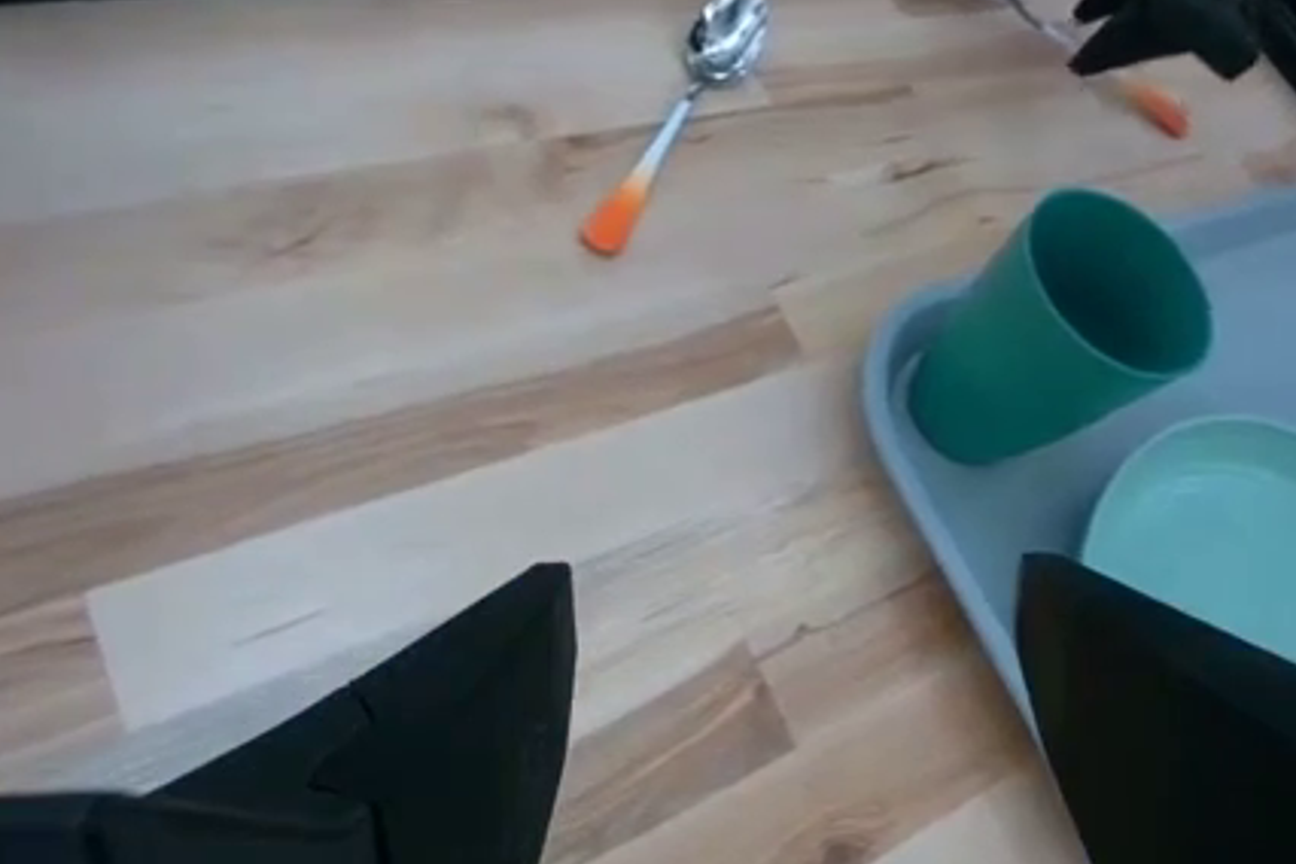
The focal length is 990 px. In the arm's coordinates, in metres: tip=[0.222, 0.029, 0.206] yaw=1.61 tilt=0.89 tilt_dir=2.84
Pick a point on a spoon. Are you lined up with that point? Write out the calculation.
Spoon: at (731, 28)
Where the gripper would land if lowered vertically: (457, 813)
Offset right in the picture ≈ 0.085 m
Offset up in the picture ≈ 0.348 m
Picture right, in the arm's axes = (cos(yaw), sin(yaw)) = (cos(1.61), sin(1.61)) = (-0.039, 0.999)
Picture up, in the arm's axes = (-sin(yaw), cos(yaw)) = (-0.999, -0.039)
Move = offset right × picture right + offset up × picture up = 0.085 × (-0.039, 0.999) + 0.348 × (-0.999, -0.039) = (-0.351, 0.071) m
Target = tip + move = (0.222, 0.029) + (-0.351, 0.071) = (-0.129, 0.100) m
Length of the move = √((-0.351)² + 0.071²) = 0.358 m
Lined up (within 0.02 m)? 0.358 ≥ 0.02, so no
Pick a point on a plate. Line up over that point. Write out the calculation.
Plate: at (1251, 527)
Where the gripper would land if lowered vertically: (457, 813)
Offset right in the picture ≈ 0.335 m
Offset up in the picture ≈ 0.131 m
Picture right, in the arm's axes = (cos(yaw), sin(yaw)) = (cos(1.61), sin(1.61)) = (-0.039, 0.999)
Picture up, in the arm's axes = (-sin(yaw), cos(yaw)) = (-0.999, -0.039)
Move = offset right × picture right + offset up × picture up = 0.335 × (-0.039, 0.999) + 0.131 × (-0.999, -0.039) = (-0.144, 0.330) m
Target = tip + move = (0.222, 0.029) + (-0.144, 0.330) = (0.078, 0.359) m
Length of the move = √((-0.144)² + 0.330²) = 0.360 m
Lined up before the move (within 0.02 m)? 0.360 ≥ 0.02, so no
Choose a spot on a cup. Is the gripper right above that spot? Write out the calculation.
Cup: at (1054, 348)
Where the gripper would land if lowered vertically: (457, 813)
Offset right in the picture ≈ 0.162 m
Offset up in the picture ≈ 0.140 m
Picture right, in the arm's axes = (cos(yaw), sin(yaw)) = (cos(1.61), sin(1.61)) = (-0.039, 0.999)
Picture up, in the arm's axes = (-sin(yaw), cos(yaw)) = (-0.999, -0.039)
Move = offset right × picture right + offset up × picture up = 0.162 × (-0.039, 0.999) + 0.140 × (-0.999, -0.039) = (-0.146, 0.156) m
Target = tip + move = (0.222, 0.029) + (-0.146, 0.156) = (0.076, 0.185) m
Length of the move = √((-0.146)² + 0.156²) = 0.214 m
Lined up (within 0.02 m)? 0.214 ≥ 0.02, so no
